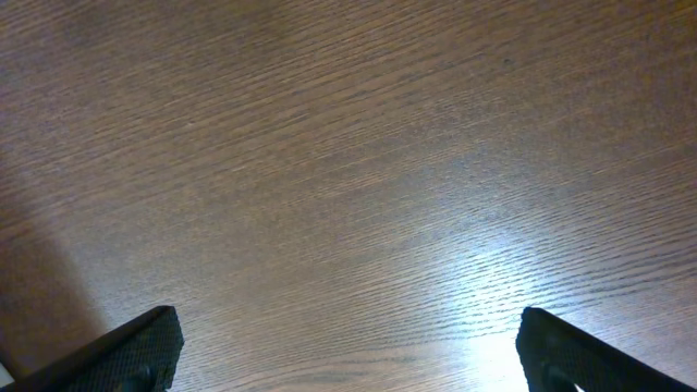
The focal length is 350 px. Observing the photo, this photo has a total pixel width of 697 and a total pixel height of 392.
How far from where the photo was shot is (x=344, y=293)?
0.764 ft

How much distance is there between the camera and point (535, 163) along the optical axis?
0.686 ft

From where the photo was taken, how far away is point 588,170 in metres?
0.210

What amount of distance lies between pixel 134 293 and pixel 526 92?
0.273 meters

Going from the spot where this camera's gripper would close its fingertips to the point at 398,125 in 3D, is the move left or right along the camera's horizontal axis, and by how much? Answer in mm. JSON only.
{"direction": "right", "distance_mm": 30}

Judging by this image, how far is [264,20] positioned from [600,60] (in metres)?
0.185

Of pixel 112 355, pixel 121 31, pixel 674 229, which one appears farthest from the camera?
pixel 674 229

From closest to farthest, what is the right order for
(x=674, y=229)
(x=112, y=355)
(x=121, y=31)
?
(x=112, y=355), (x=121, y=31), (x=674, y=229)

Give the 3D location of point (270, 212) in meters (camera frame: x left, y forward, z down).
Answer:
(0.046, 0.217, 0.011)

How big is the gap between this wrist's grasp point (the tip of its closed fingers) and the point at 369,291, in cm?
14.2

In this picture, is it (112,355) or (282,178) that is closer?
(112,355)

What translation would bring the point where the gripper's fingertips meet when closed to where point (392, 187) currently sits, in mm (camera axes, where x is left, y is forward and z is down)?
(-29, 118, -39)

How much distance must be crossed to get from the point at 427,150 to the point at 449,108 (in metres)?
0.027

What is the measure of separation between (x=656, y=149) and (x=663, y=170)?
0.048 feet

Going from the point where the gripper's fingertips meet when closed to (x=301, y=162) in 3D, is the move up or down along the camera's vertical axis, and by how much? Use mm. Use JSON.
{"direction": "up", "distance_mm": 54}

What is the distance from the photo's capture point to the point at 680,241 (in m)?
0.224

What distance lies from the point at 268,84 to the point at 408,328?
18.1 cm

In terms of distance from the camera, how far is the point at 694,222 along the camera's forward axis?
220mm

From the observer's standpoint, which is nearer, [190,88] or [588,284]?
[190,88]

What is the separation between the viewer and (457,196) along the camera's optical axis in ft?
0.704

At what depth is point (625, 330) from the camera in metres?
0.242

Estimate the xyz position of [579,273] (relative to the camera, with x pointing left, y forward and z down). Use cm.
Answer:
(-15.4, 23.0, 5.2)

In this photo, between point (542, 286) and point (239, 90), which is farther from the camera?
point (542, 286)

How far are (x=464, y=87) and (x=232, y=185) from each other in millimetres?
145

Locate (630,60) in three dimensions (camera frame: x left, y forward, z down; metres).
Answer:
(-0.157, 0.193, -0.074)

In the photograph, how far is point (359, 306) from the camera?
0.236 meters

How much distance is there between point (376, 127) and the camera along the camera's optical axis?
7.98 inches
